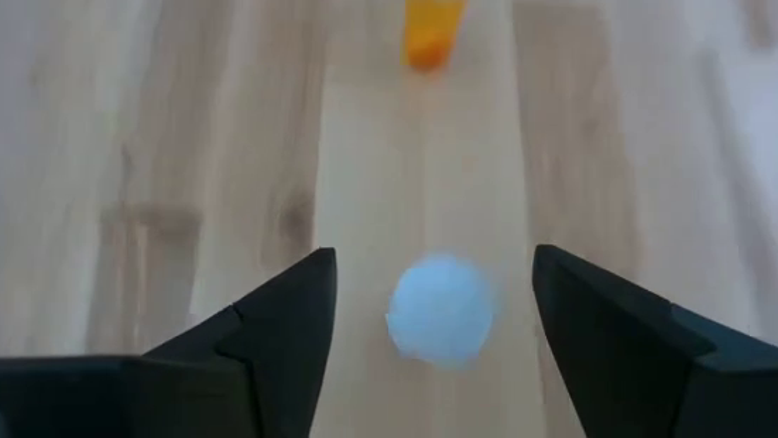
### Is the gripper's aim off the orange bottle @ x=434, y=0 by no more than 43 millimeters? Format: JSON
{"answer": false}

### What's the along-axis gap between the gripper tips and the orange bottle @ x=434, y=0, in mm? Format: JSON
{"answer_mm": 79}

